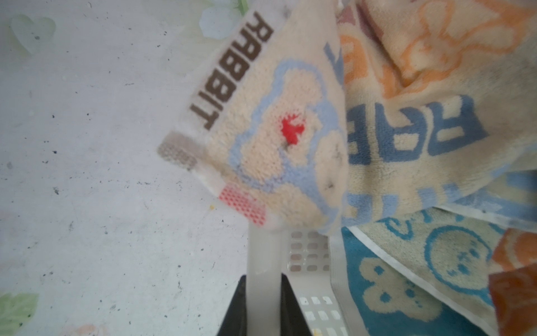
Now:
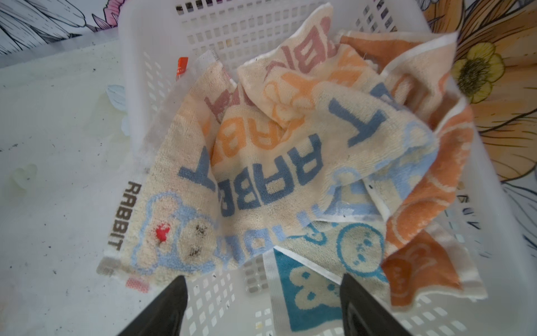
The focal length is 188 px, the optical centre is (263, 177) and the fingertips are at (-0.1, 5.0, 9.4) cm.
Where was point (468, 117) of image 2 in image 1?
out of view
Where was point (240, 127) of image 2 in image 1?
[359, 52]
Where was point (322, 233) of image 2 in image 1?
[408, 225]
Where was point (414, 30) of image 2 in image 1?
out of view
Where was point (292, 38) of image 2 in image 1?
out of view
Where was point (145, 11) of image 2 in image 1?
out of view
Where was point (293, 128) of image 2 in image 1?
[431, 79]
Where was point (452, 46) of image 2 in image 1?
out of view
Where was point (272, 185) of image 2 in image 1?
[403, 139]
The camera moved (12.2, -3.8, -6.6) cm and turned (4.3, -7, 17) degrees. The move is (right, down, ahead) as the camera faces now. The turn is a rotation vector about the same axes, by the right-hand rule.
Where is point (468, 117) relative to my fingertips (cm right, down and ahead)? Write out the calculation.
In image 1: out of view, so can't triangulate
Depth ~ 13.5 cm
Right of the camera ~ 14.7 cm
Down from the camera ~ -4.0 cm
From the fingertips = (right, down, depth) - fingertips = (14.7, -4.0, 13.5) - (-0.1, 5.0, 9.4) = (14.8, -9.0, 4.1) cm
Between the fingers? no
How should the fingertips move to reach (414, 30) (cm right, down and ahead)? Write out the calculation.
In image 1: out of view, so can't triangulate
Depth ~ 16.6 cm
Right of the camera ~ 13.3 cm
Down from the camera ~ -12.1 cm
From the fingertips = (right, down, depth) - fingertips = (13.3, -12.1, 16.6) - (-0.1, 5.0, 9.4) = (13.4, -17.1, 7.2) cm
Between the fingers? no
